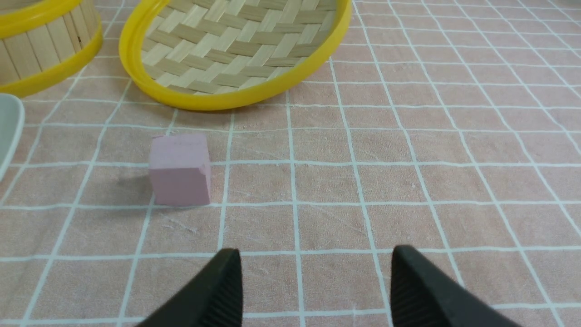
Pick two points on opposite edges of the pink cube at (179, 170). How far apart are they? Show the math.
Real size ~ 4.7 cm
Edges: (177, 135), (182, 205)
Size in pixels = sqrt((182 - 177)**2 + (205 - 135)**2) = 70 px
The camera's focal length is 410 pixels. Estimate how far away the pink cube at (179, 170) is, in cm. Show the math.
Distance = focal length * real size / size in pixels = 410 * 4.7 / 70 = 27.5 cm
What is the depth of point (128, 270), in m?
0.240
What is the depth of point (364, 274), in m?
0.245
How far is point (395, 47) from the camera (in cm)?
46.4
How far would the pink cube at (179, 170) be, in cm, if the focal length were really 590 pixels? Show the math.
Distance = focal length * real size / size in pixels = 590 * 4.7 / 70 = 39.6 cm
